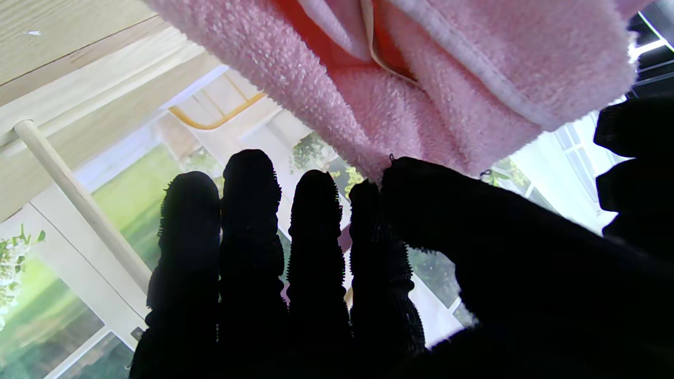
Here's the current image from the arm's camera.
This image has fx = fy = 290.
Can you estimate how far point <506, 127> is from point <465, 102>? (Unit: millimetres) 21
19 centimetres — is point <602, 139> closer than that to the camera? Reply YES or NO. YES
